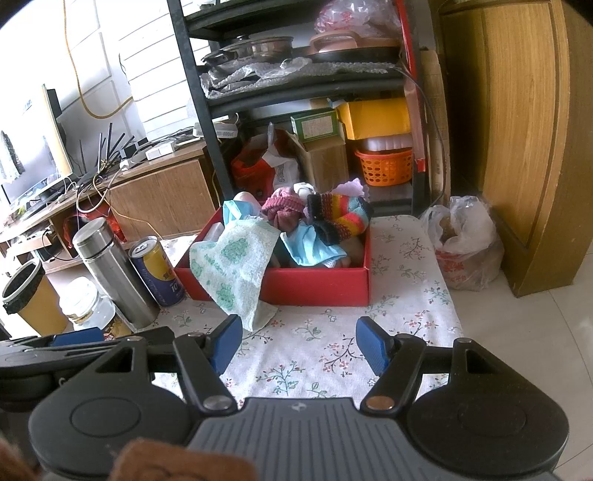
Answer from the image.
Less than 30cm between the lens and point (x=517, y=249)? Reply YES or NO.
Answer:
NO
